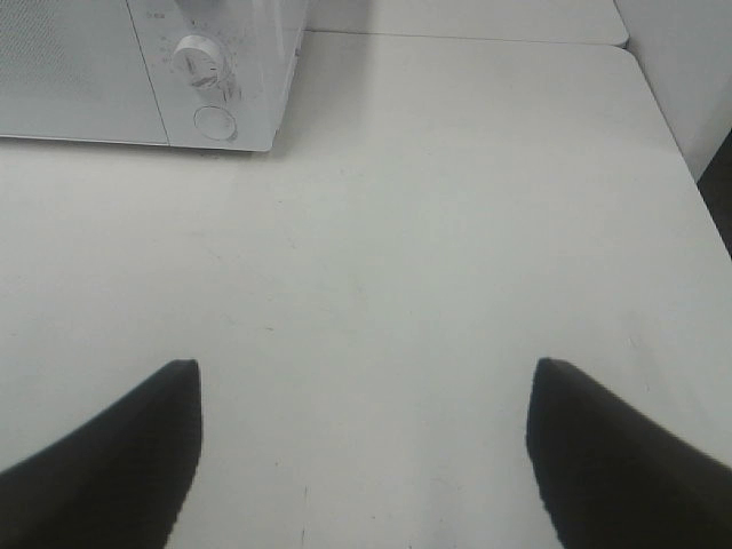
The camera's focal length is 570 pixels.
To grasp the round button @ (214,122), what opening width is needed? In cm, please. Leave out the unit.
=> 3.5
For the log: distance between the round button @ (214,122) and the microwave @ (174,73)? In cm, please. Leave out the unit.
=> 5.2
